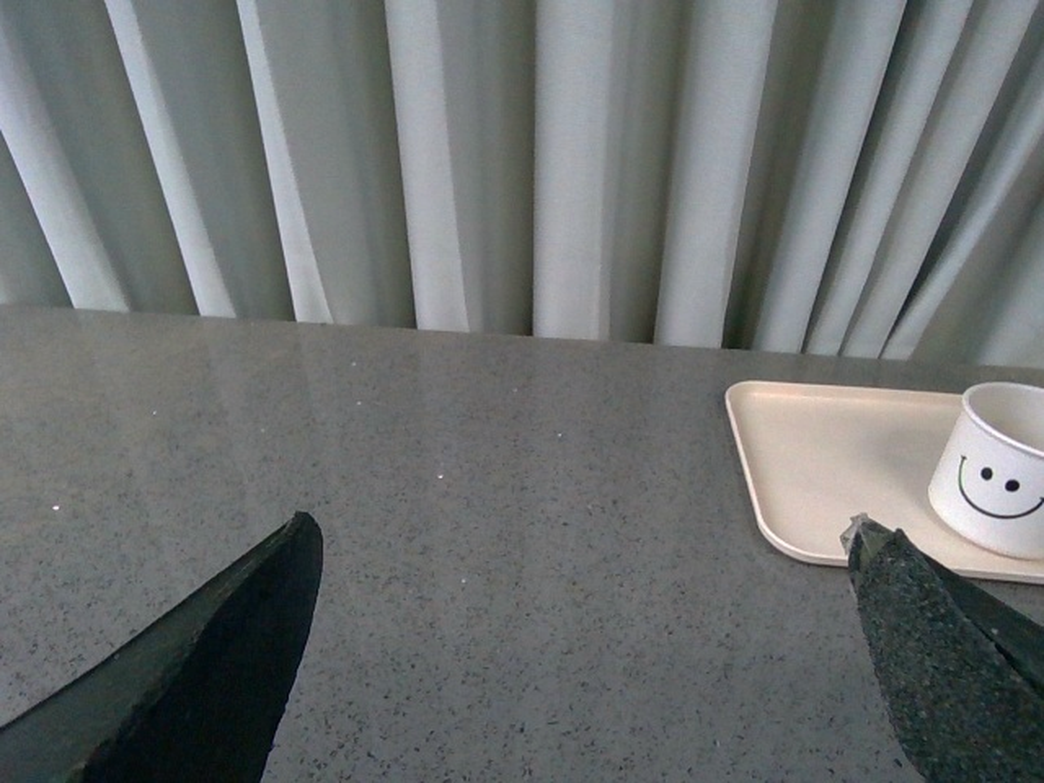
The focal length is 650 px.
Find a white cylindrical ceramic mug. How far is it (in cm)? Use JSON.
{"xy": [987, 482], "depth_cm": 41.5}
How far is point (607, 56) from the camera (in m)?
0.537
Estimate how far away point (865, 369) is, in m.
0.651
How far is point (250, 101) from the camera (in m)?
0.614
